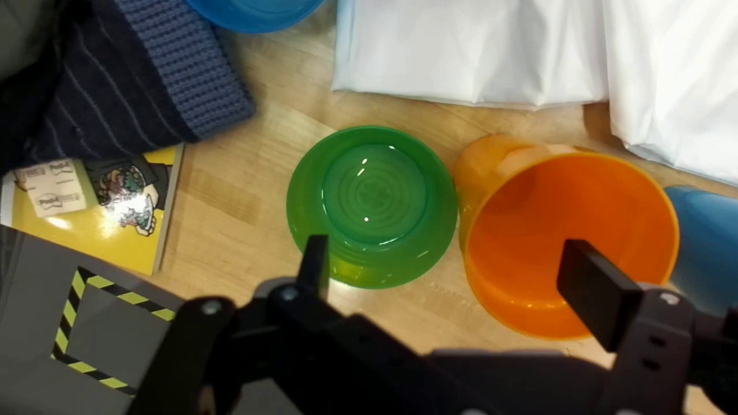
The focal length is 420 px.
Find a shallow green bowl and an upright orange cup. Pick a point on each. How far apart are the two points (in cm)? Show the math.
Shallow green bowl: at (374, 195), depth ≈ 33.9 cm
Upright orange cup: at (547, 219), depth ≈ 29.3 cm
Offset in the image plane ≈ 12.1 cm
Depth offset = 33.9 - 29.3 = 4.6 cm
Total distance = √(offset in the image plane² + depth offset²) = √(12.1² + 4.6²) = 12.9 cm
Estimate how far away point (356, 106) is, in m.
0.323
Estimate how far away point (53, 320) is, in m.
1.646
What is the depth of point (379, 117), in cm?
32.3
